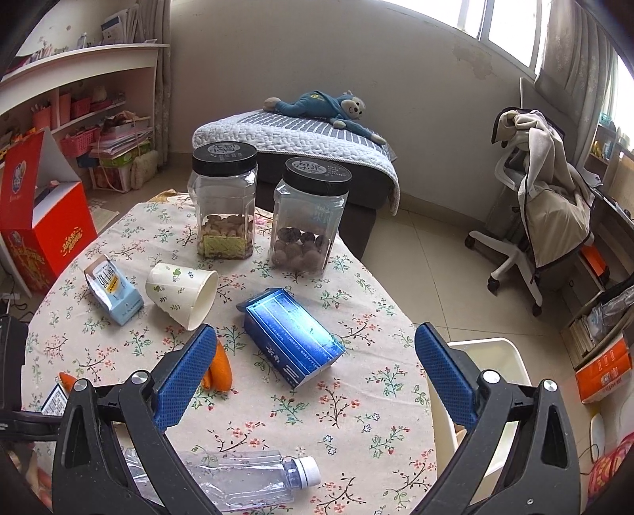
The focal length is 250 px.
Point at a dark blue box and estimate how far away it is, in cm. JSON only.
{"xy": [291, 335], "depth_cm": 25.1}
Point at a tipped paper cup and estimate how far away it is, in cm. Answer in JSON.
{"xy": [182, 289], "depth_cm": 25.2}
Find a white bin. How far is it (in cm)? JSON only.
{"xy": [499, 360], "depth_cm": 34.3}
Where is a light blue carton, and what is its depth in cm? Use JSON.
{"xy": [113, 289], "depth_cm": 24.3}
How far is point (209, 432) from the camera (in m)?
0.183
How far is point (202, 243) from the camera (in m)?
0.348
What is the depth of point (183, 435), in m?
0.170
